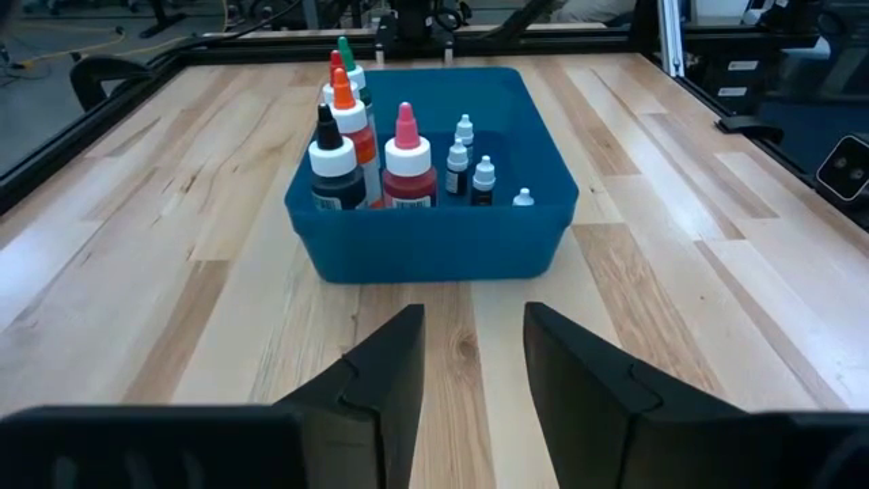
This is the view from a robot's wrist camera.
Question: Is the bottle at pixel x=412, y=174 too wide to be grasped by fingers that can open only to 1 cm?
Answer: Yes.

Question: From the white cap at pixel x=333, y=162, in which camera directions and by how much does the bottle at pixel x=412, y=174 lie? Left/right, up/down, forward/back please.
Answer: Right 4.7 cm; down 0.7 cm; forward 0.1 cm.

